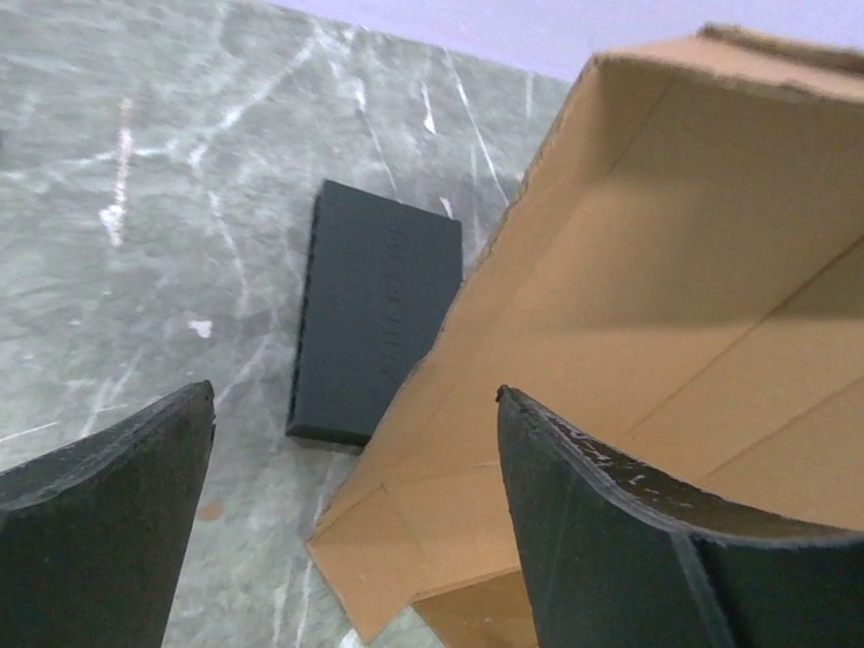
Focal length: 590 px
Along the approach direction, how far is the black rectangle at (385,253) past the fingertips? Approximately 18.3 cm
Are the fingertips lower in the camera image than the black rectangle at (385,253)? Yes
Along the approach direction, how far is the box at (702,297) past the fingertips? Approximately 9.7 cm
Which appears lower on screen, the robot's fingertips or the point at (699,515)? The point at (699,515)
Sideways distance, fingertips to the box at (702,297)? Right 15.3 cm
